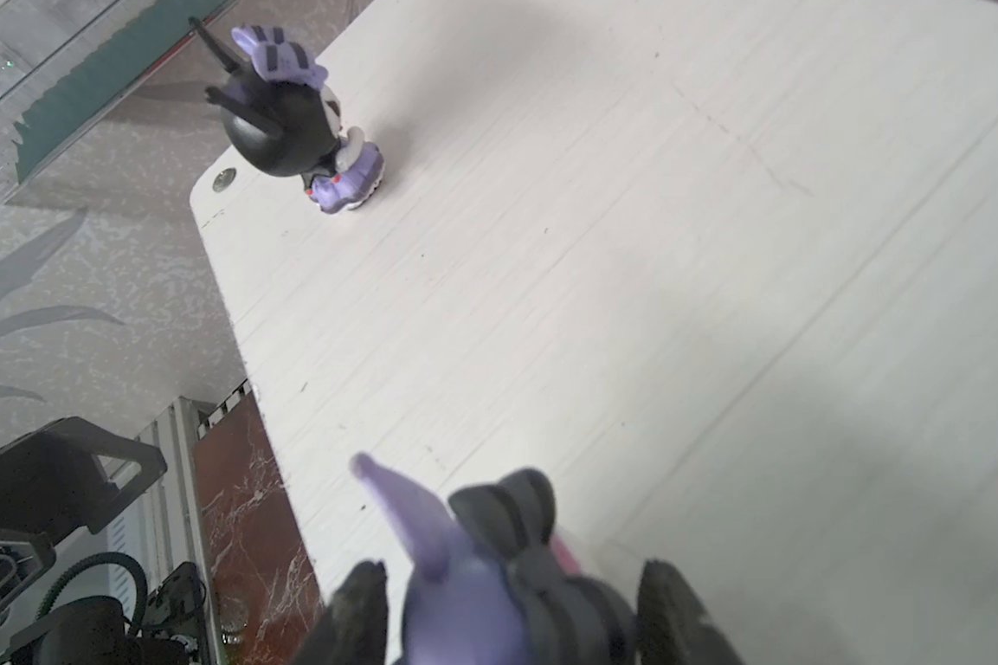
- fingers to the black-and-lilac figurine @ (280, 105) forward along the gripper's pointing direction: 0.106 meters
- the black-and-lilac figurine @ (280, 105) side relative to gripper (left/right): Left
- the lilac figurine @ (517, 635) fingertip range: 0.015 meters
- Hand cam up/down from the gripper's centerline for the black-and-lilac figurine @ (280, 105): Up
